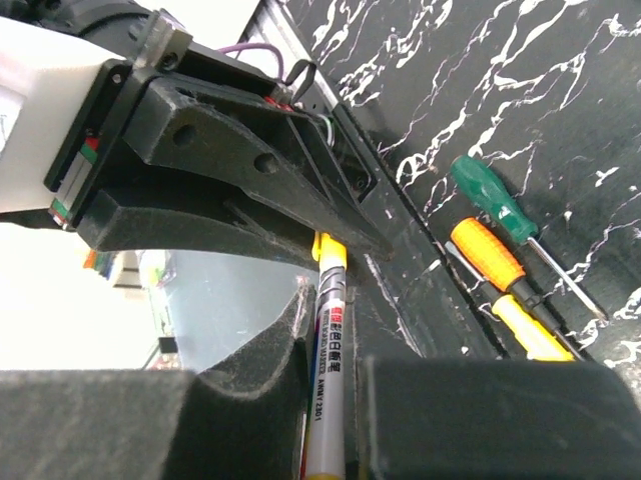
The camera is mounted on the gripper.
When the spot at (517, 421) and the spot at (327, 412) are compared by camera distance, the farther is the spot at (327, 412).
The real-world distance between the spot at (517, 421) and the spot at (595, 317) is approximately 0.30 m.
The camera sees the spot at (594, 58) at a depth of 0.29 m.
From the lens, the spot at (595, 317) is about 0.27 m away.
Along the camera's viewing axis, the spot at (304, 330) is 0.10 m out.
